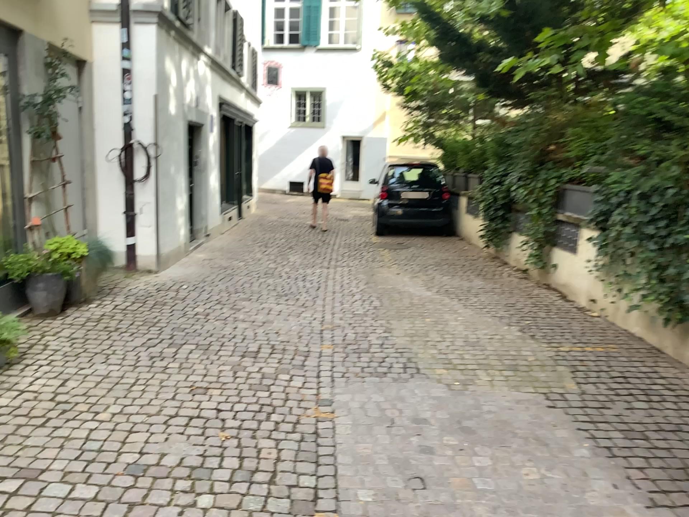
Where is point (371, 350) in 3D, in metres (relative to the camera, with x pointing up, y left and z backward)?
(-0.71, -0.25, -4.47)

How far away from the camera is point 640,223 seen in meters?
4.74

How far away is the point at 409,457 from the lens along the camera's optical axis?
2.83m

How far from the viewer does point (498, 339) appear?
15.9ft

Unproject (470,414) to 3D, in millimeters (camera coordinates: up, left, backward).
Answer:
(-913, -774, -3346)

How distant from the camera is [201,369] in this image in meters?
3.88

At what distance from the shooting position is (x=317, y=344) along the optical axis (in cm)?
455

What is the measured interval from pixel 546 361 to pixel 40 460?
342cm

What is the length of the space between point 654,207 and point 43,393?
14.9 feet

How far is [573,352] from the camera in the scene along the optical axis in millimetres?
4555

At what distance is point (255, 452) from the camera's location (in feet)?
9.28

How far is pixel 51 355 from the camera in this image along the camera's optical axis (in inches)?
154

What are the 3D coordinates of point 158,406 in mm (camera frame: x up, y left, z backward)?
(-843, 1028, -3260)

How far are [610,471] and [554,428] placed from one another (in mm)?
463

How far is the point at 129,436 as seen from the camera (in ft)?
9.48

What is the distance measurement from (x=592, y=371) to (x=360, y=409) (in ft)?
6.09

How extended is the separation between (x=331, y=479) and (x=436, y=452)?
0.60m
